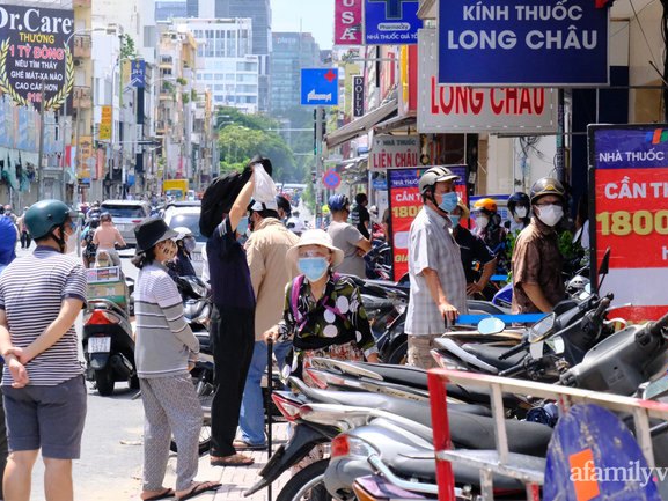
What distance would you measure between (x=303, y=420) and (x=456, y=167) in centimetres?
779

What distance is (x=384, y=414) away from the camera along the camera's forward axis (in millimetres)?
3808

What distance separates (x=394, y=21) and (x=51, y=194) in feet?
178

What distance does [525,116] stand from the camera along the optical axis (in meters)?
11.3

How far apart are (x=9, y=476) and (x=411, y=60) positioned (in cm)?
1690

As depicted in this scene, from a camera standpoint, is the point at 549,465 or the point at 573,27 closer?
the point at 549,465

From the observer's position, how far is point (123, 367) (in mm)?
9475

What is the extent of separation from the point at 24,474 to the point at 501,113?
788 centimetres

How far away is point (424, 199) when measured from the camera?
21.8 ft

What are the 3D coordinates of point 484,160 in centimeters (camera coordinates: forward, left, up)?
(2019, -319, 192)

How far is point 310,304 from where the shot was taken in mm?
5567

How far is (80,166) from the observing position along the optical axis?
71.5 m

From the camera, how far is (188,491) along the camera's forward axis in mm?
5835

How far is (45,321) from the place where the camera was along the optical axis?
4.90 metres

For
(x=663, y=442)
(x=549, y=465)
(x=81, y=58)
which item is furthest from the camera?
(x=81, y=58)

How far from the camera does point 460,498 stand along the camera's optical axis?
3.30 metres

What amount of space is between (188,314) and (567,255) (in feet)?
11.5

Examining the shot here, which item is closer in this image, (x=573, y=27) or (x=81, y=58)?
(x=573, y=27)

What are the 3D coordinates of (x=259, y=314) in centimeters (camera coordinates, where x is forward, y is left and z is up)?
(725, 56, -48)

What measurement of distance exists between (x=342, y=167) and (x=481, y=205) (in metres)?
59.7

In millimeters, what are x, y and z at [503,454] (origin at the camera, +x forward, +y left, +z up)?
(2747, -488, -588)

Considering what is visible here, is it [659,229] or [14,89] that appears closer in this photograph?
[659,229]

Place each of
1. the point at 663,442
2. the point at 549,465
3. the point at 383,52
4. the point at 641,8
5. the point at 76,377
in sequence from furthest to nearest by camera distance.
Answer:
the point at 383,52 > the point at 641,8 > the point at 76,377 > the point at 663,442 > the point at 549,465
